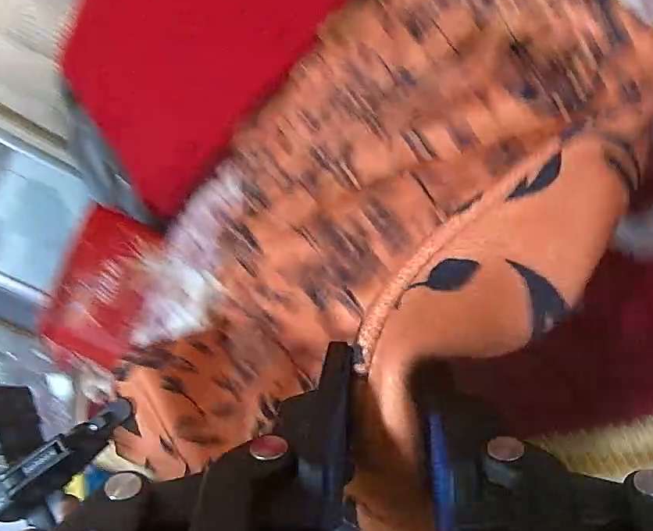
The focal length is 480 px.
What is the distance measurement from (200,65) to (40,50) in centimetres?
91.6

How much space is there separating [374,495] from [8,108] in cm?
188.7

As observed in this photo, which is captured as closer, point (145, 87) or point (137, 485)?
point (137, 485)

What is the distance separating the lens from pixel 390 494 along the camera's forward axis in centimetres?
10.0

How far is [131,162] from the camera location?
0.99 meters

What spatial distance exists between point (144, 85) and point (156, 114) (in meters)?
0.06

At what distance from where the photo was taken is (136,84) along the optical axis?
2.769 feet

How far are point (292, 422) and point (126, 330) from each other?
919 millimetres

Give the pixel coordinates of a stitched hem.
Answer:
(411, 271)

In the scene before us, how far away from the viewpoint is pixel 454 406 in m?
0.09

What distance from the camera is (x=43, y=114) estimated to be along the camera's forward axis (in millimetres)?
1454

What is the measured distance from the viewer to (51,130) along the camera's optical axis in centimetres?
152.8

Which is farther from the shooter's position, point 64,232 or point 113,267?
point 64,232

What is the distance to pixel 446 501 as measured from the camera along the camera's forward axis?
0.233 ft

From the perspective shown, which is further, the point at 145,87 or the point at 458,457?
the point at 145,87

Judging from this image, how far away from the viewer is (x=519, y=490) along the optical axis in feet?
0.22

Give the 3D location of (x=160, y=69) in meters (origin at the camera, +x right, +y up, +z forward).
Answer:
(-0.311, 0.347, 0.786)

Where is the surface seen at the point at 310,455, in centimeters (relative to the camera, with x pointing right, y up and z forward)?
(-0.4, -3.5, 8.4)
